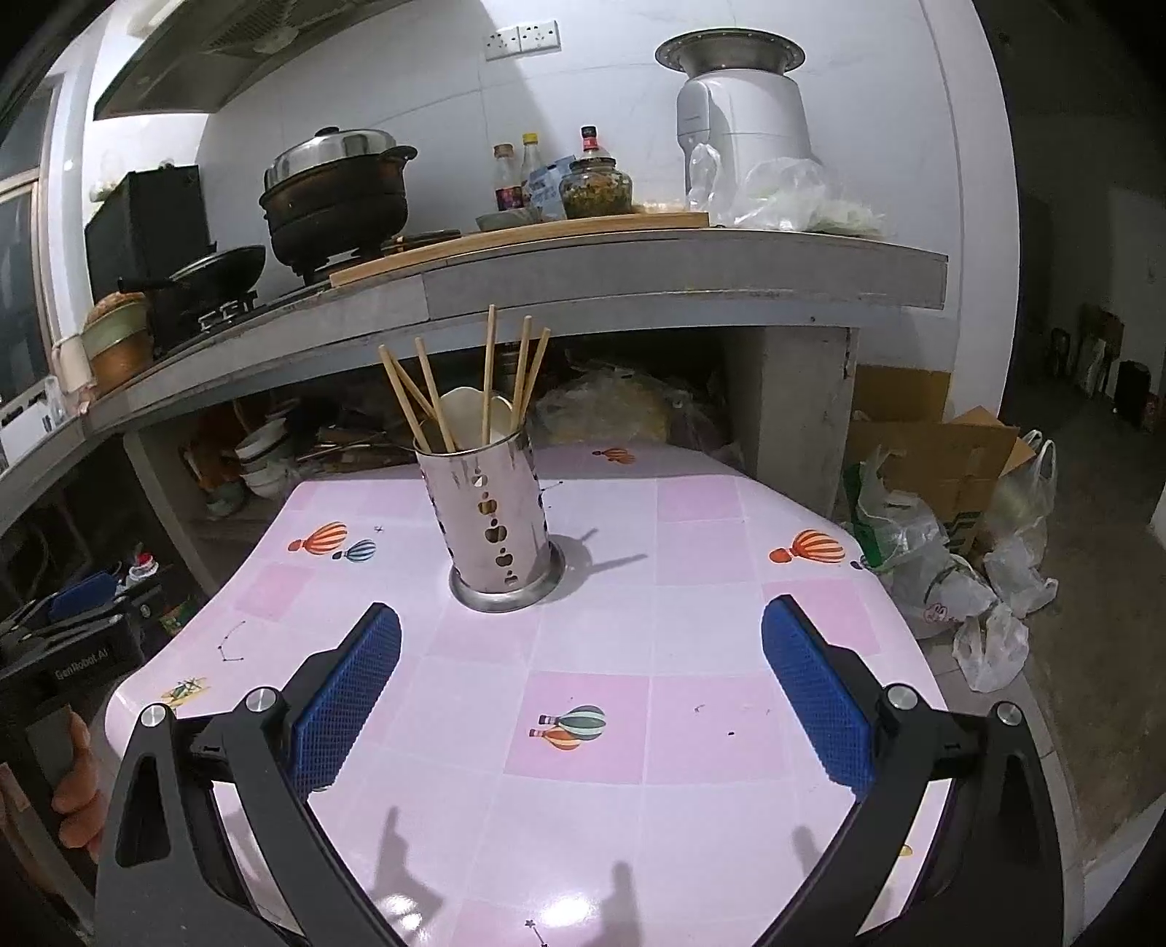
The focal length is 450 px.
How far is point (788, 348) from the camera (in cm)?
48.5
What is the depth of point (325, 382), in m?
1.14
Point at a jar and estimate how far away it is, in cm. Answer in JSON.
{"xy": [597, 189], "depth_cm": 64.4}
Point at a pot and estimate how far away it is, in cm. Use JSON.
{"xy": [334, 195], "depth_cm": 54.3}
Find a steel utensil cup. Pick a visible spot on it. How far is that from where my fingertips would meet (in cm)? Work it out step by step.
Where the fingertips would meet: at (581, 604), depth ≈ 12.9 cm
Steel utensil cup: at (483, 491), depth ≈ 35.2 cm
Forward = object depth − fingertip depth = 35.2 − 12.9 = 22.3 cm
Right of the fingertips ≈ -7.6 cm
Down from the fingertips ≈ -2.9 cm
Distance = √(forward² + right² + down²) = √(22.3² + (-7.6)² + (-2.9)²) = 23.7 cm
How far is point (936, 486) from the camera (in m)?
0.74
